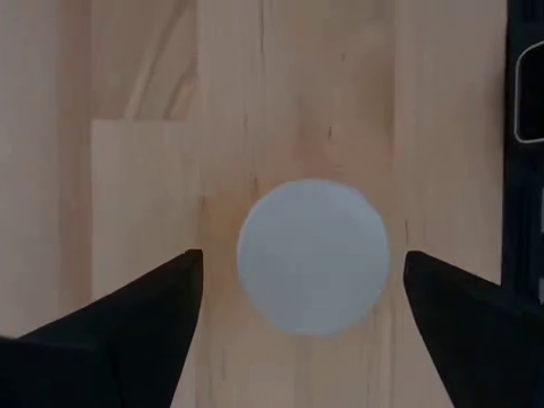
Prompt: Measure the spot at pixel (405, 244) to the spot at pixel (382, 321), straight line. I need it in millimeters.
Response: 39

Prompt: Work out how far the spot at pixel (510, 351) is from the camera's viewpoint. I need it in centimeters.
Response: 6.7

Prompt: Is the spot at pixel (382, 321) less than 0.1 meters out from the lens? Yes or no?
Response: No

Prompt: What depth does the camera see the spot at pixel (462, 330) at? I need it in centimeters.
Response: 8.0

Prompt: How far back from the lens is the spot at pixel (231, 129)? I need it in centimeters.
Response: 17.0

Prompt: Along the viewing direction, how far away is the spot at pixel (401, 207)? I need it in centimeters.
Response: 17.7

